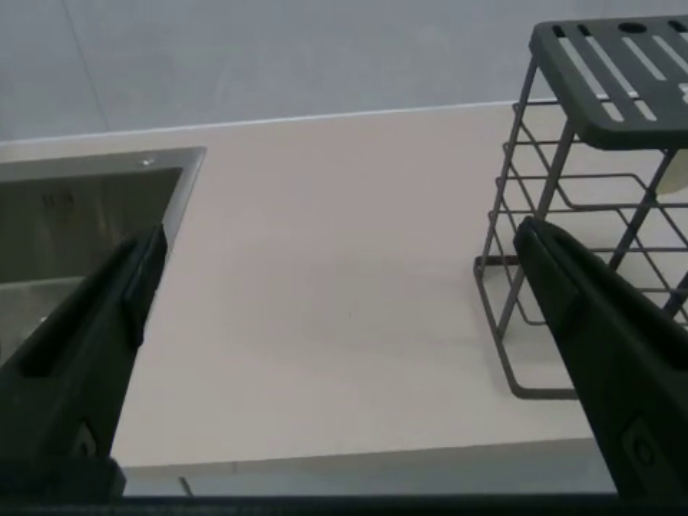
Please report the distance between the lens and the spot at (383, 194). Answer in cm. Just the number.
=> 55.8
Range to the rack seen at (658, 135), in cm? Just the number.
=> 22.6
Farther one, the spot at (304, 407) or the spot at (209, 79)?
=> spot at (209, 79)
